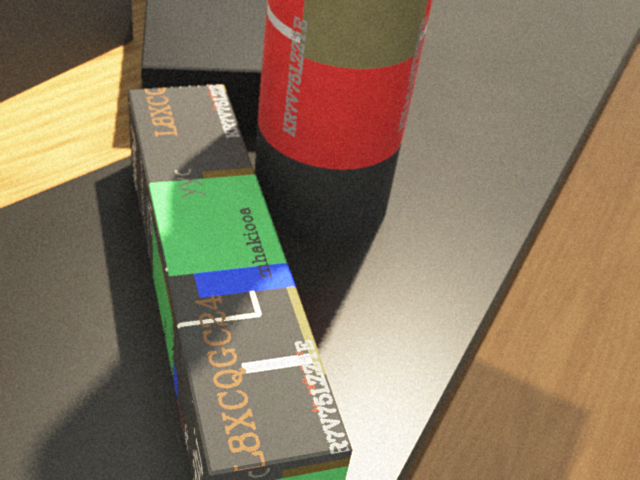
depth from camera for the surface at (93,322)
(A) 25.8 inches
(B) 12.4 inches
(B)
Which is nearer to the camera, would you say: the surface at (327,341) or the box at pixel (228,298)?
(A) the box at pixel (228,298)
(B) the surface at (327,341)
(A)
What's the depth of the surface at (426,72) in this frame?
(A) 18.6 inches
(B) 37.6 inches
(A)
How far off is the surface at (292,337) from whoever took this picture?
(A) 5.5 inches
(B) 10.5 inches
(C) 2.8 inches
(B)
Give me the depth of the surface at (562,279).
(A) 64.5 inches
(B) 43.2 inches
(A)
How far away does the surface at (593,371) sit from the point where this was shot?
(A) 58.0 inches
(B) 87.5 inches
(A)
